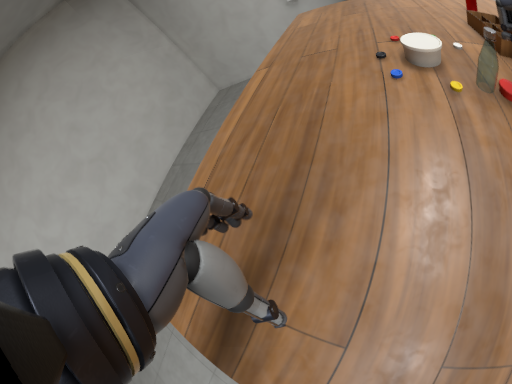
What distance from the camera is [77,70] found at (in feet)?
4.948

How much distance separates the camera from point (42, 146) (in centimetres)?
135.9

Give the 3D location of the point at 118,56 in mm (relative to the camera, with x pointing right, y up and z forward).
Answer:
(-2008, 1979, 1917)

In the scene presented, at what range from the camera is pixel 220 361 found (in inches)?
9.92

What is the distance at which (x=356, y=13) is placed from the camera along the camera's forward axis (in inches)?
23.32

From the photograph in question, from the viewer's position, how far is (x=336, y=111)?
14.92 inches

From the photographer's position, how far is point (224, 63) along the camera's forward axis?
2791mm

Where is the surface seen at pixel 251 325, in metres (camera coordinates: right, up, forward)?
(-0.007, -0.211, 0.265)

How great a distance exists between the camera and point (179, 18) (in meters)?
2.047

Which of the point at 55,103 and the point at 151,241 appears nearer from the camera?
the point at 151,241

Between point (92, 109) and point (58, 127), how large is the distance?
53.6 centimetres

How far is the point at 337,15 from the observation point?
2.210 ft

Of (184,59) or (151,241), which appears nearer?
(151,241)

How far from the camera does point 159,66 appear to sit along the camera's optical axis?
2.470m

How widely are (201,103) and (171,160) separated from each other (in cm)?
118.1

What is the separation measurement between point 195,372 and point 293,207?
1.677m

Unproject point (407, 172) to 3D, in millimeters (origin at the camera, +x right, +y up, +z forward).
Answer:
(231, 30, 241)

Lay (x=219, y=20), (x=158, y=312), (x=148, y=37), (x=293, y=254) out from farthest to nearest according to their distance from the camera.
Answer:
(x=148, y=37) > (x=219, y=20) > (x=293, y=254) > (x=158, y=312)

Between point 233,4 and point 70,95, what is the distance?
7.938 feet

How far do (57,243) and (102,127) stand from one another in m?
1.665

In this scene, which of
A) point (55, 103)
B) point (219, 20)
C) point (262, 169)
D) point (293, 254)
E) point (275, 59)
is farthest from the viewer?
point (219, 20)

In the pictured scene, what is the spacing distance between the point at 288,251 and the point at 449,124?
369 mm

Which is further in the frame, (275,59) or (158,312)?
(275,59)
